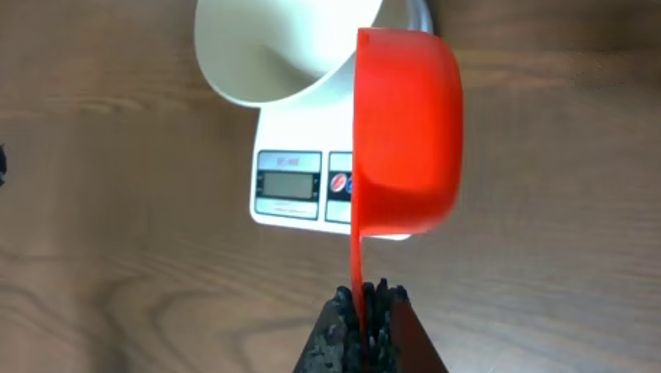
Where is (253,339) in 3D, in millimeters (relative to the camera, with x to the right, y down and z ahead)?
(-65, 130, 410)

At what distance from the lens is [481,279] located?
1.032 feet

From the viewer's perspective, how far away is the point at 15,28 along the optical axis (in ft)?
2.53

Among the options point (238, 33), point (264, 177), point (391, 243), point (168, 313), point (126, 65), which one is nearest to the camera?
point (391, 243)

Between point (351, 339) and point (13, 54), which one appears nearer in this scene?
point (351, 339)

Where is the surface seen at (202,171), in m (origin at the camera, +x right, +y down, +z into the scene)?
(-0.127, -0.016, 0.476)

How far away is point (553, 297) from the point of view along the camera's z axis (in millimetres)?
289

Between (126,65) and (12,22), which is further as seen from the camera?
(12,22)

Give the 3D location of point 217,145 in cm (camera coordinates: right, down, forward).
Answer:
(-11.2, -4.2, 47.2)

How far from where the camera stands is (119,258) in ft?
1.72

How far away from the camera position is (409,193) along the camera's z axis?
106mm

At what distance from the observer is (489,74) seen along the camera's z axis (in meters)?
0.33

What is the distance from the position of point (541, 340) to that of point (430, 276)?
0.267ft

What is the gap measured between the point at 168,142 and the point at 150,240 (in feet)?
0.35

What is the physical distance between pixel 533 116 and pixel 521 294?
119 mm

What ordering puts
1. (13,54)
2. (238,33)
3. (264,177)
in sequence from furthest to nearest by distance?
(13,54), (264,177), (238,33)

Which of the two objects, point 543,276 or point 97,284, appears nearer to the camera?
point 543,276

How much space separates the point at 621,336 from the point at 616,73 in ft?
0.53

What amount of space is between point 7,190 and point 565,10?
2.418 ft

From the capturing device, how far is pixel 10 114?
723mm

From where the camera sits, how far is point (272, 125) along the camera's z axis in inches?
16.05

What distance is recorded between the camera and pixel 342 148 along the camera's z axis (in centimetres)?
36.5

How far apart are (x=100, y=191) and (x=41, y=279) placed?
0.474 ft
